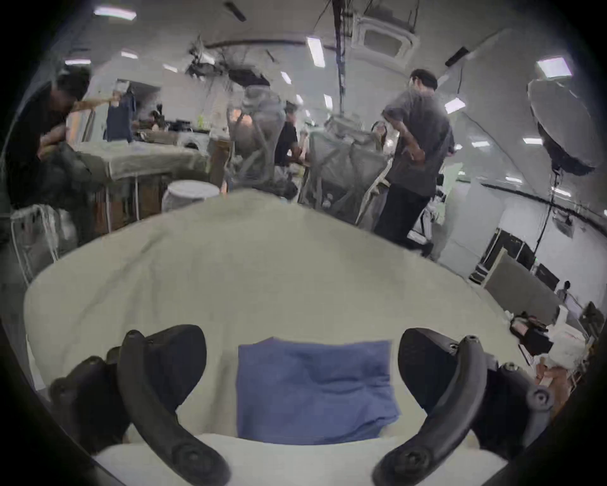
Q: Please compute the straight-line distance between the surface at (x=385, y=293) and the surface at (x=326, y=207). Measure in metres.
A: The distance is about 0.800 m.
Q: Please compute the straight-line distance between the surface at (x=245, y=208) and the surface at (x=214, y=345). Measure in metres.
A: The distance is about 0.614 m.
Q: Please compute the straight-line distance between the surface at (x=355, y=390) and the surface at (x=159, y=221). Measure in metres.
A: The distance is about 0.602 m.
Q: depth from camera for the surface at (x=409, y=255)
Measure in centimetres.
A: Estimated at 91.7 cm.
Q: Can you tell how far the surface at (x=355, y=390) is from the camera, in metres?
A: About 0.161 m.
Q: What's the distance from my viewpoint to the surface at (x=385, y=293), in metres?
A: It's roughly 0.475 m from the lens.
